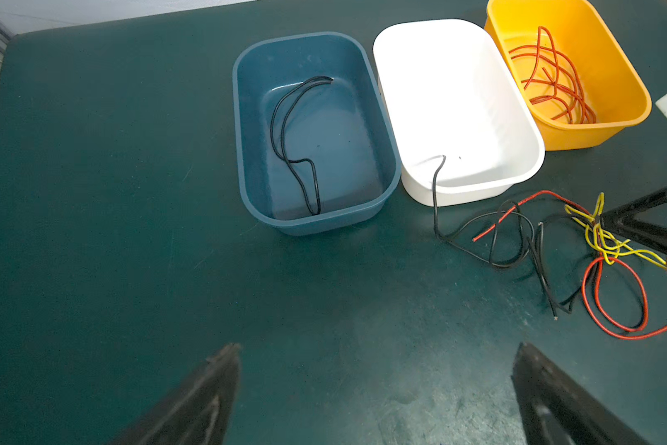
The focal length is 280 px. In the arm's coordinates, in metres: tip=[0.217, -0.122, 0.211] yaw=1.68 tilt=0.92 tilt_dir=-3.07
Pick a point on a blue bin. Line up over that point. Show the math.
Blue bin: at (247, 136)
Going straight down, the gripper lands at: (363, 353)
Gap right in the picture: about -0.132 m
Gap up in the picture: about 0.208 m
Picture right, in the arm's axes = (cos(yaw), sin(yaw)) = (cos(1.68), sin(1.68)) = (-0.109, 0.994)
Picture up, in the arm's axes = (-sin(yaw), cos(yaw)) = (-0.994, -0.109)
Move = gap right * picture right + gap up * picture up = -0.132 * (-0.109, 0.994) + 0.208 * (-0.994, -0.109) = (-0.192, -0.154) m
Target = tip + move = (0.217, -0.122) + (-0.192, -0.154) = (0.025, -0.276) m
Length of the move = sqrt((-0.192)^2 + (-0.154)^2) = 0.246 m
Lined up before the move (within 0.02 m)? 0.246 >= 0.02, so no
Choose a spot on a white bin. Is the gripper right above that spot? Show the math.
White bin: at (455, 93)
Going straight down, the gripper lands at: (363, 353)
Gap right in the picture: about 0.136 m
Gap up in the picture: about 0.322 m
Picture right, in the arm's axes = (cos(yaw), sin(yaw)) = (cos(1.68), sin(1.68)) = (-0.109, 0.994)
Picture up, in the arm's axes = (-sin(yaw), cos(yaw)) = (-0.994, -0.109)
Move = gap right * picture right + gap up * picture up = 0.136 * (-0.109, 0.994) + 0.322 * (-0.994, -0.109) = (-0.335, 0.100) m
Target = tip + move = (0.217, -0.122) + (-0.335, 0.100) = (-0.118, -0.022) m
Length of the move = sqrt((-0.335)^2 + 0.100^2) = 0.350 m
Lined up (within 0.02 m)? 0.350 >= 0.02, so no
